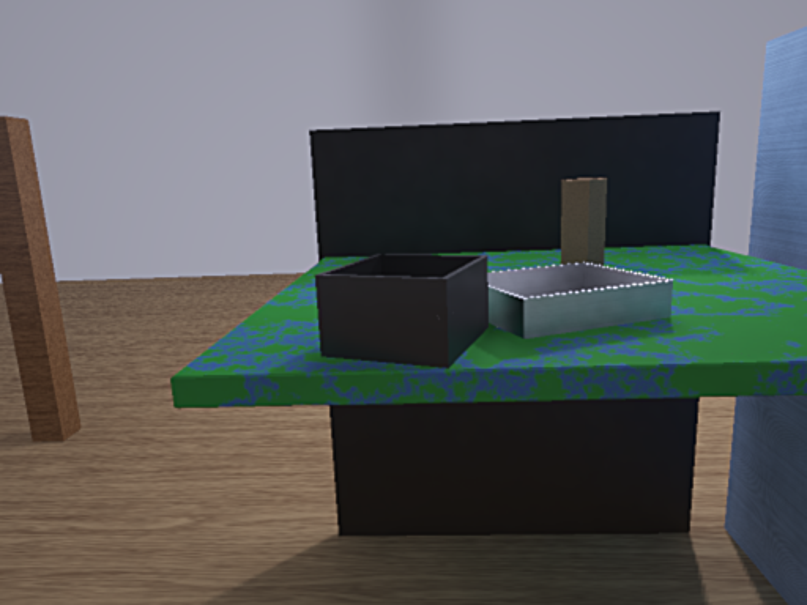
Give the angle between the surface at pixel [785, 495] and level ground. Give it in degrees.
90
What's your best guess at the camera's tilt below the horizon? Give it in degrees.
12
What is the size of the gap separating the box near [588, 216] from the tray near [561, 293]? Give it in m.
0.138
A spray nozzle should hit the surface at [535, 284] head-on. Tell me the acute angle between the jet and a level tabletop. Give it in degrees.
0
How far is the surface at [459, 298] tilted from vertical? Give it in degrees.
0
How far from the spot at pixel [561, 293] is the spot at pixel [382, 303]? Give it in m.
0.190
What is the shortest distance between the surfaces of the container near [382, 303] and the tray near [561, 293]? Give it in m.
0.010
